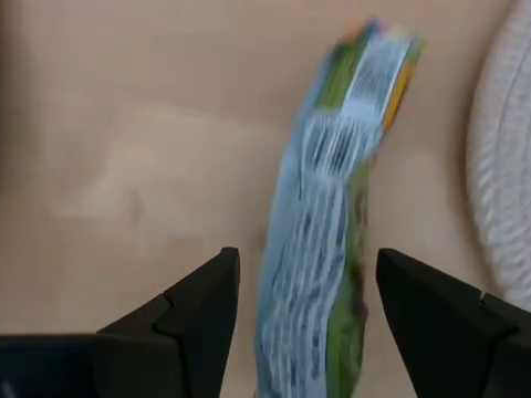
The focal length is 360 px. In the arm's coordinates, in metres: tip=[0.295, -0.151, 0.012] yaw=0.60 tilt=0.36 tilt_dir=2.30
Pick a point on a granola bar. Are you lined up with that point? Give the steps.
Granola bar: at (323, 210)
Spot straight below the gripper: (308, 261)
Gap right in the picture ~ 0.004 m
Gap up in the picture ~ 0.017 m
Picture right, in the arm's axes = (cos(yaw), sin(yaw)) = (cos(0.60), sin(0.60)) = (0.825, 0.565)
Picture up, in the arm's axes = (-sin(yaw), cos(yaw)) = (-0.565, 0.825)
Move = gap right * picture right + gap up * picture up = 0.004 * (0.825, 0.565) + 0.017 * (-0.565, 0.825) = (-0.006, 0.016) m
Target = tip + move = (0.295, -0.151) + (-0.006, 0.016) = (0.289, -0.135) m
Length of the move = sqrt((-0.006)**2 + 0.016**2) = 0.017 m
Lined up (within 0.02 m)? 0.017 < 0.02, so yes
